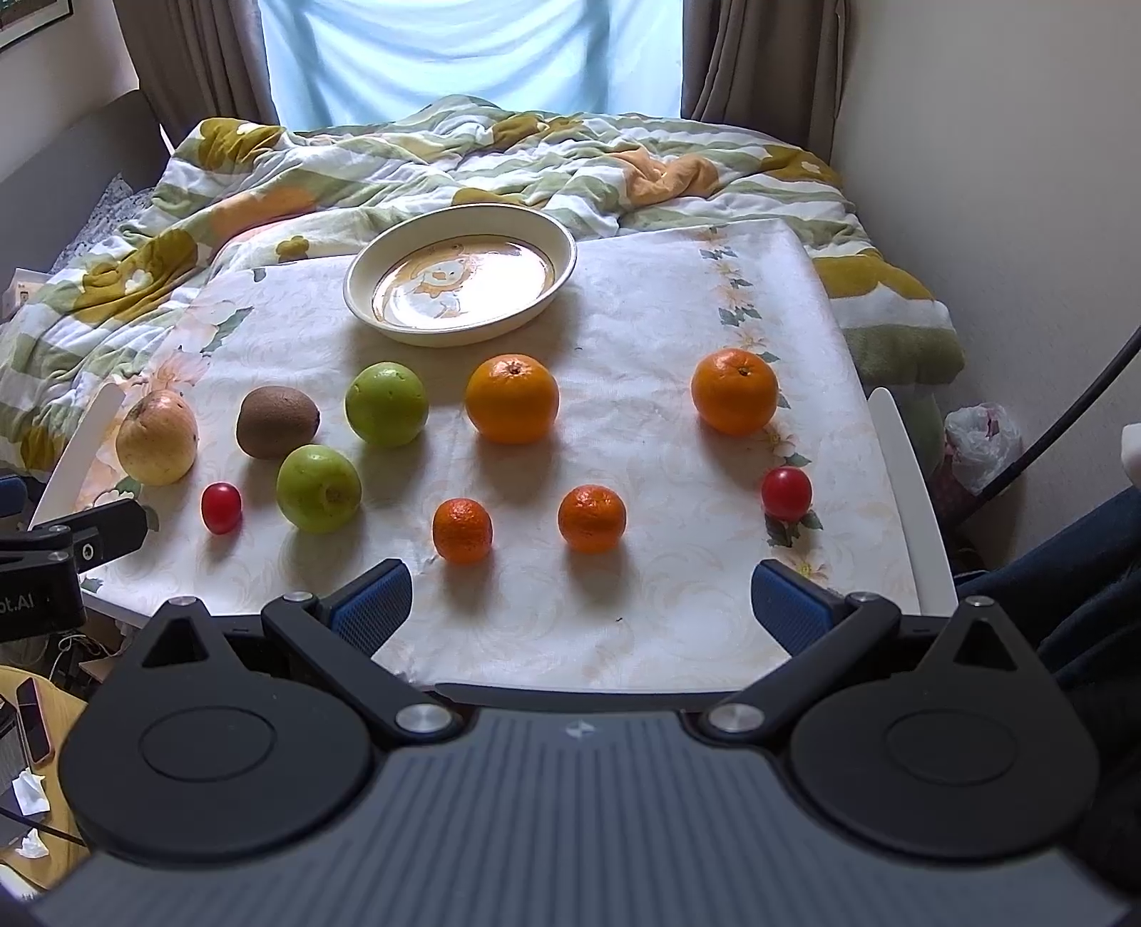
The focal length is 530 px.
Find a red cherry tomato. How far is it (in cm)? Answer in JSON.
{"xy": [786, 487], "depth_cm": 28.6}
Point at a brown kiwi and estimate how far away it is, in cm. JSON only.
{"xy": [279, 420], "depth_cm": 30.9}
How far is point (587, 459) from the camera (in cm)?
32.7
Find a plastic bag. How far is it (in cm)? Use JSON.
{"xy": [984, 439], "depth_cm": 63.9}
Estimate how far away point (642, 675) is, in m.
0.242
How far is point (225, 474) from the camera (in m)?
0.321
